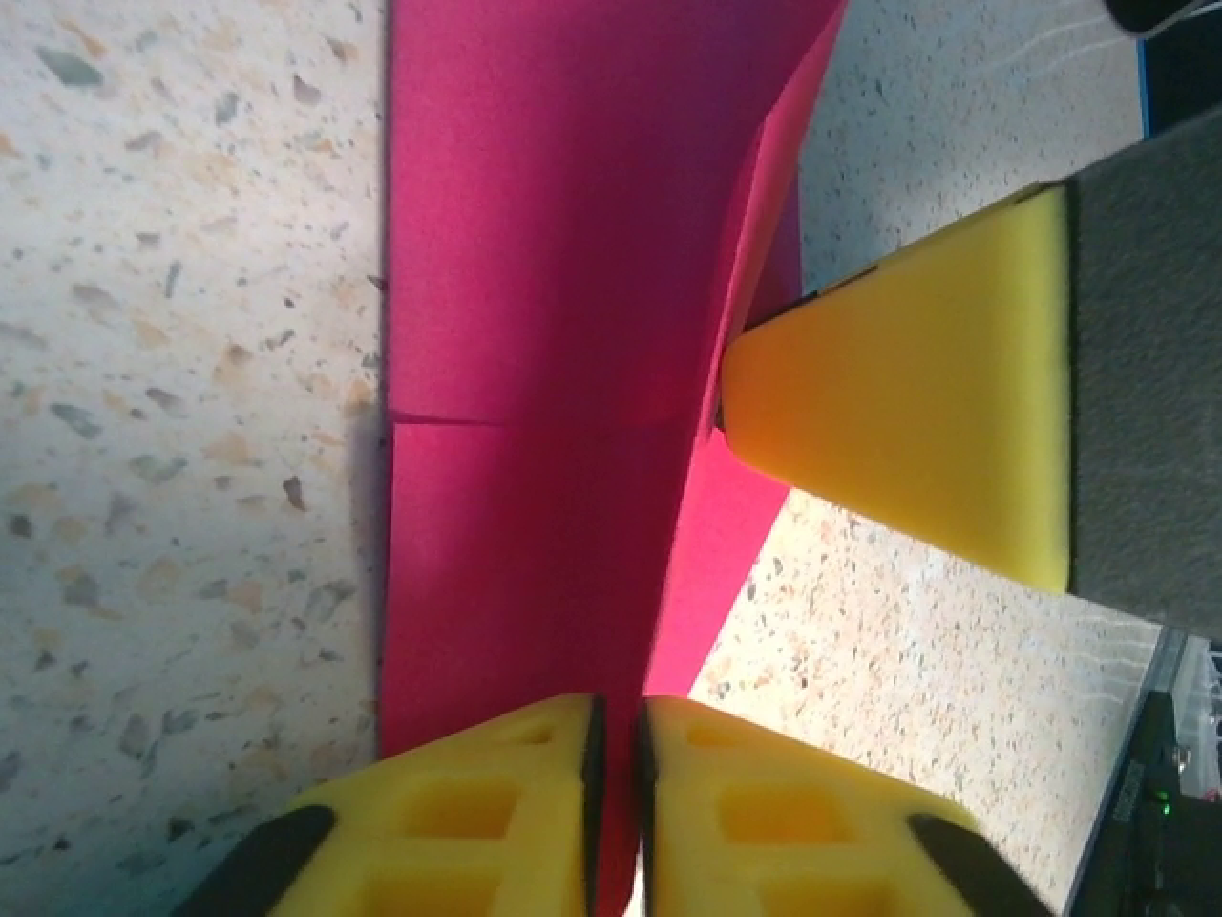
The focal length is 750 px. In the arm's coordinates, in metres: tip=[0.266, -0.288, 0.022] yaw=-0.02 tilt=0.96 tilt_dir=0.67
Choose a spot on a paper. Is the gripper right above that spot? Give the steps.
Paper: pixel (592, 157)
Spot straight below the gripper: (621, 730)
Gap right in the picture ≈ 0.003 m
Gap up in the picture ≈ 0.078 m
Picture right, in the arm's axes = (cos(yaw), sin(yaw)) = (cos(-0.02), sin(-0.02)) = (1.000, -0.020)
Picture up, in the arm's axes = (-sin(yaw), cos(yaw)) = (0.020, 1.000)
Move = gap right × picture right + gap up × picture up = 0.003 × (1.000, -0.020) + 0.078 × (0.020, 1.000) = (0.005, 0.078) m
New position = tip + move = (0.266, -0.288) + (0.005, 0.078) = (0.271, -0.210) m
Length of the move = √(0.005² + 0.078²) = 0.078 m
Lined up (within 0.02 m)? 0.078 ≥ 0.02, so no
